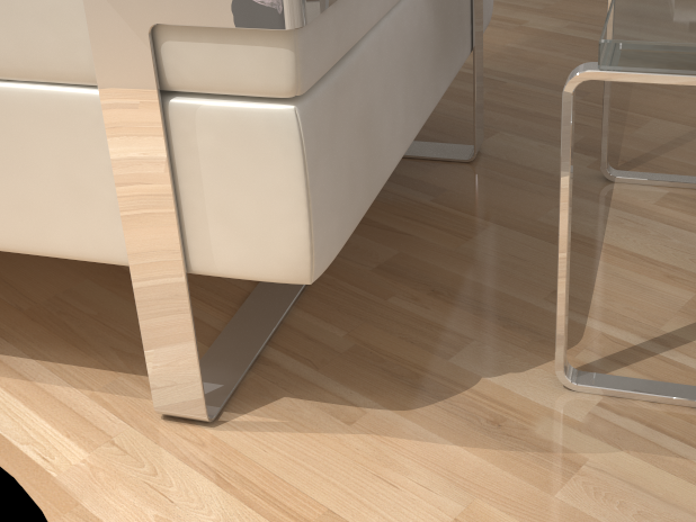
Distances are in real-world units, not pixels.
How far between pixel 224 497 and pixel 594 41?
4.83 ft

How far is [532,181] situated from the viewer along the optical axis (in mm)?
1525

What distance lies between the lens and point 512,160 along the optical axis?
1.60 m

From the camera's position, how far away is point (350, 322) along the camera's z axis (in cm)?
123

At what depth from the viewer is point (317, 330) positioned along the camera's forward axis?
1.22 meters

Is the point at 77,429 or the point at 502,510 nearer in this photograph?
the point at 502,510

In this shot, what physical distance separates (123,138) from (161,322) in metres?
0.20

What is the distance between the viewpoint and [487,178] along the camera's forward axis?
155 cm

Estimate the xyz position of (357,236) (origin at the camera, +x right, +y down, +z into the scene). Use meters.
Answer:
(0.01, -0.04, 1.41)

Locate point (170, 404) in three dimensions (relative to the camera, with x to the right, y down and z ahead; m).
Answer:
(-0.18, 0.15, 1.07)

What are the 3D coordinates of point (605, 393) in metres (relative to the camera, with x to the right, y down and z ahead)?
(0.28, 0.14, 1.07)

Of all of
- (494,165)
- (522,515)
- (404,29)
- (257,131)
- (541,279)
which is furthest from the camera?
(494,165)

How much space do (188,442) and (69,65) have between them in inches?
16.0

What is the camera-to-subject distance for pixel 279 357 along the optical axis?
3.86 ft

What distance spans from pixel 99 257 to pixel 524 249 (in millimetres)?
595

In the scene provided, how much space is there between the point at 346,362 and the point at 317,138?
347mm

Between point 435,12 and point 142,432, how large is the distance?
24.6 inches

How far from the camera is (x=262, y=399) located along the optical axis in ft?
3.64

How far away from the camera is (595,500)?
94 cm

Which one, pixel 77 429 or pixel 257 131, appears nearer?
pixel 257 131

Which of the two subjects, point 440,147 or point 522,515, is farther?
point 440,147

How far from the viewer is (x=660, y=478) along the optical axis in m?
0.96

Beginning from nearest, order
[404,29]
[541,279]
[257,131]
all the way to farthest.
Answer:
[257,131]
[404,29]
[541,279]
